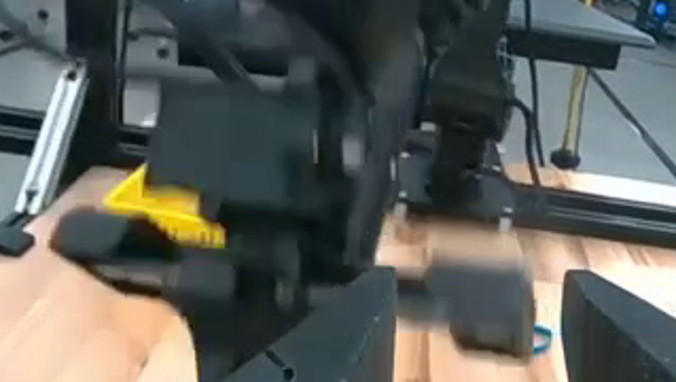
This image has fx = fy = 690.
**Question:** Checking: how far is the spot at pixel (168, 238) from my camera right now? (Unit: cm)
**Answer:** Approx. 28.4 centimetres

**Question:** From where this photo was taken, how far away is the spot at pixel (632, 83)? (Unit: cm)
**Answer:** Approx. 480.7 centimetres

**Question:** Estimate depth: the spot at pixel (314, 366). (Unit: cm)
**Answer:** Approx. 7.1 centimetres

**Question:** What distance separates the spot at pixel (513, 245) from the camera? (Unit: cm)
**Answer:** Approx. 65.5 centimetres

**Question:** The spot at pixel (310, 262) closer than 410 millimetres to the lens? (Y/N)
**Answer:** Y

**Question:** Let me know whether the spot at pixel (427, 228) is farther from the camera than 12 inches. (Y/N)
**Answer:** Y

